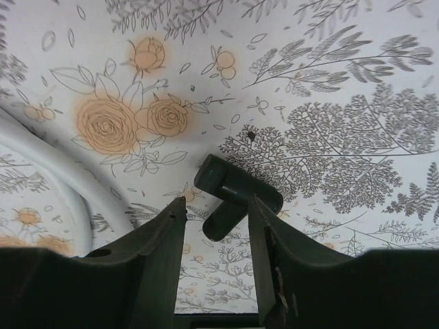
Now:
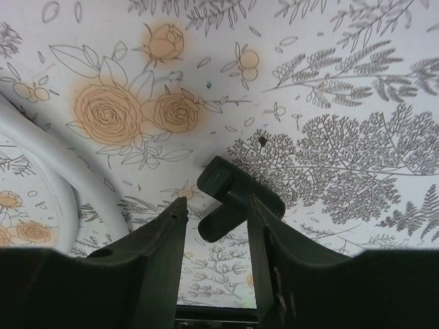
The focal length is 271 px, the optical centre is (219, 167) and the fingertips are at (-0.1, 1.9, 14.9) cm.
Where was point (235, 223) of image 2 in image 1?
[236, 219]
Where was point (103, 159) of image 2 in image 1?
[107, 169]
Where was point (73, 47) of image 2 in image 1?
[70, 69]
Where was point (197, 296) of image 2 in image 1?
[214, 302]
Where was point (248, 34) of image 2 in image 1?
[220, 37]
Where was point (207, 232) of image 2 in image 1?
[210, 230]
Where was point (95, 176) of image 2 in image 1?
[101, 186]
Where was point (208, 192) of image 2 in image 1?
[204, 188]
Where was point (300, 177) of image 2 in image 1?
[295, 168]
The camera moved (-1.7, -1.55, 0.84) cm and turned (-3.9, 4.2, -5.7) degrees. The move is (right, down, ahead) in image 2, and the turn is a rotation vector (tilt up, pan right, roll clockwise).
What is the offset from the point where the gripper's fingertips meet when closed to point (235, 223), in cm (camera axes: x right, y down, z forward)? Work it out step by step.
Match in image 1: (236, 219)
Lens distortion: small
With the camera's turn undone = (236, 219) rotated by (3.9, -4.2, 5.7) degrees = (212, 200)
Disparity in x = 212 − 235 = -23 px
Pixels from centre = 212 − 219 = -7 px
Depth = (focal length × move right − pixels from centre × move ahead) ÷ disparity = (271 × (-1.7) − (-7) × 0.84) ÷ (-23) = (-460.7 − (-5.88)) ÷ (-23) = -454.82 ÷ (-23) = 19.8 cm
Right of the camera = (x − centre x) × depth ÷ focal length = (235 − 219) × 19.8 ÷ 271 = 1.2 cm
Down from the camera = (y − centre y) × depth ÷ focal length = (223 − 167) × 19.8 ÷ 271 = 4.1 cm
From the fingertips = (right, down, depth) − fingertips = (1.2, 4.1, 19.8) − (-0.1, 1.9, 14.9) = (1.3, 2.2, 4.9) cm
Between the fingers? no
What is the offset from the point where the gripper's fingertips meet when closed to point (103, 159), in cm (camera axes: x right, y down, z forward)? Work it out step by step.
Match in image 1: (107, 169)
Lens distortion: small
With the camera's turn undone = (107, 169) rotated by (3.9, -4.2, 5.7) degrees = (84, 138)
Disparity in y = 138 − 159 = -21 px
Pixels from centre = 138 − 167 = -29 px
Depth = (focal length × move down − pixels from centre × move ahead) ÷ disparity = (271 × (-1.55) − (-29) × 0.84) ÷ (-21) = (-420.05 − (-24.36)) ÷ (-21) = -395.69 ÷ (-21) = 18.8 cm
Right of the camera = (x − centre x) × depth ÷ focal length = (103 − 219) × 18.8 ÷ 271 = -8.0 cm
Down from the camera = (y − centre y) × depth ÷ focal length = (159 − 167) × 18.8 ÷ 271 = -0.6 cm
From the fingertips = (right, down, depth) − fingertips = (-8.0, -0.6, 18.8) − (-0.1, 1.9, 14.9) = (-7.9, -2.5, 3.9) cm
Between the fingers? no
